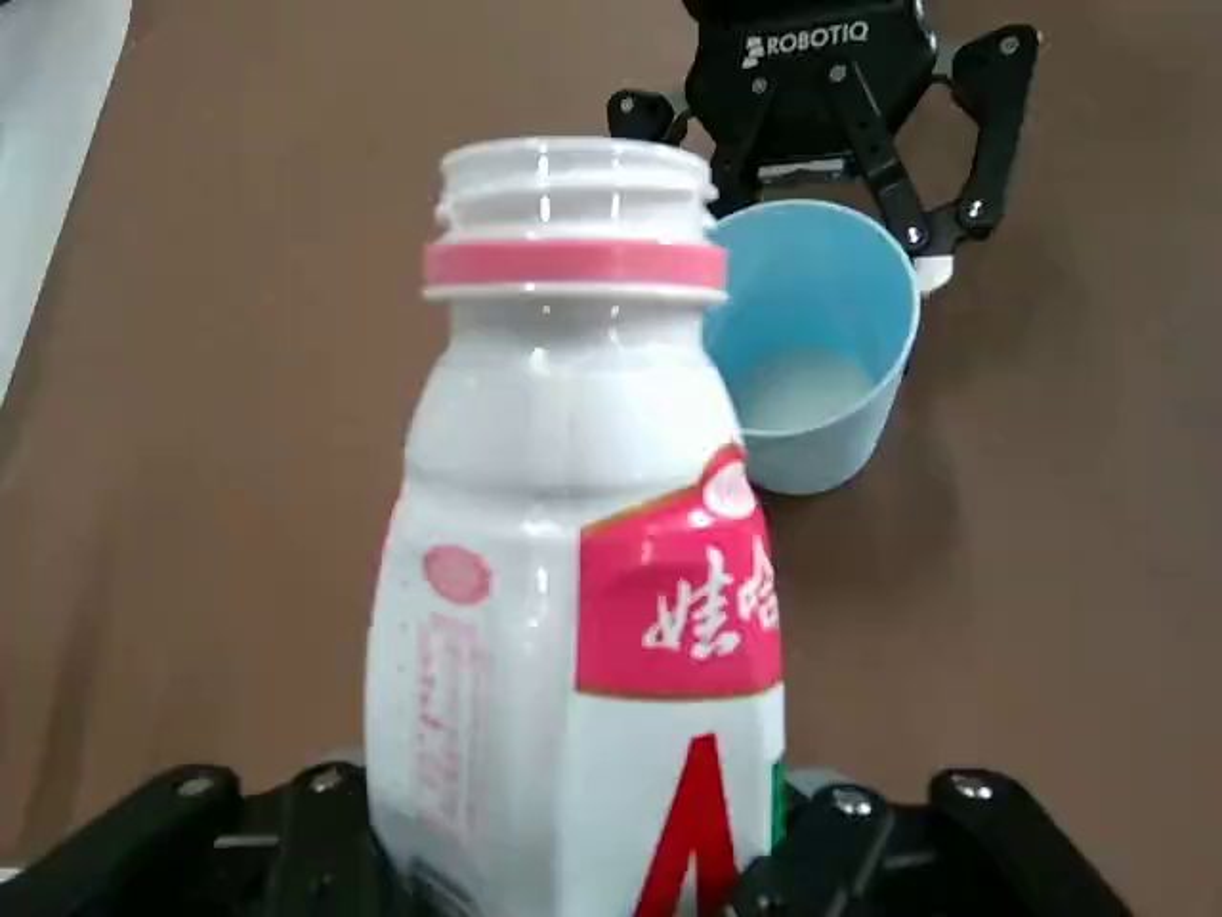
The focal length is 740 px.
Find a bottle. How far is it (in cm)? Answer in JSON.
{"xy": [577, 633], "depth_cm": 8.4}
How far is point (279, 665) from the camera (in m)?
0.314
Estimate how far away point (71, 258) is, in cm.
47.2
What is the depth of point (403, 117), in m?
0.424
